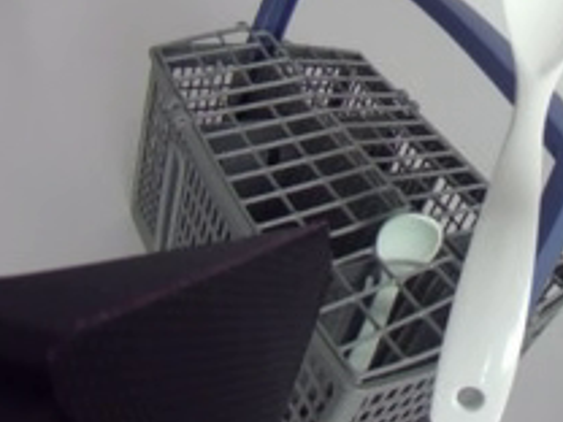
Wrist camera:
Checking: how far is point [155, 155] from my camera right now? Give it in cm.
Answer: 34.1
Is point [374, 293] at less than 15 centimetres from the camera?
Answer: no
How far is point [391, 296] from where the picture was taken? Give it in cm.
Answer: 23.7
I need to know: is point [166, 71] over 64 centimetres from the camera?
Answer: no
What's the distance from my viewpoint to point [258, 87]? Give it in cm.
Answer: 31.6
